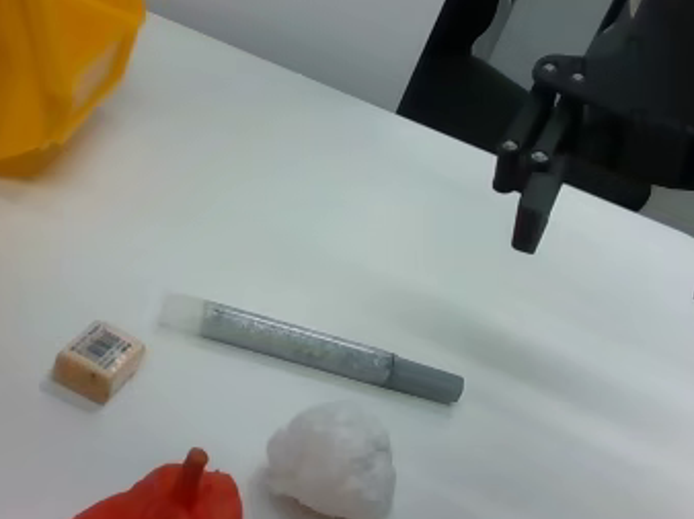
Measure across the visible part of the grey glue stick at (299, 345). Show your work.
Real span ≈ 12.8 cm
Opposite edges: (163, 308), (462, 390)
Span in pixels = sqrt((462 - 163)^2 + (390 - 308)^2) = 310 px
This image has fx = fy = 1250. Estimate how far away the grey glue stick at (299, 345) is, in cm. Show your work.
Distance = focal length * real span / span in pixels = 1250 * 12.8 / 310 = 51.6 cm
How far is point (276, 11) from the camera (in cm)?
89.6
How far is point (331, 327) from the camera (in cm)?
55.2
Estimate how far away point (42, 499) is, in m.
0.389
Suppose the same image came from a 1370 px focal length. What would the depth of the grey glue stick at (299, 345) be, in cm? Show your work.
Distance = focal length * real span / span in pixels = 1370 * 12.8 / 310 = 56.6 cm
